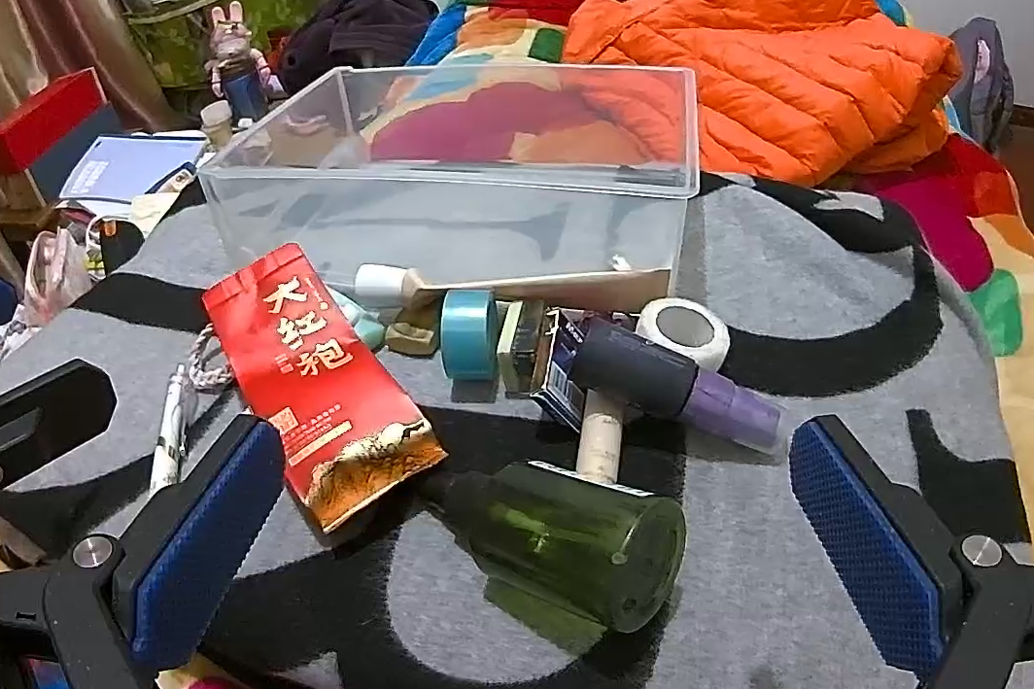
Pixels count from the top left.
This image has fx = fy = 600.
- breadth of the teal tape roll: 2.4 cm.
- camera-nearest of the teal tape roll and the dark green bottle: The dark green bottle.
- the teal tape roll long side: 3.7 cm.
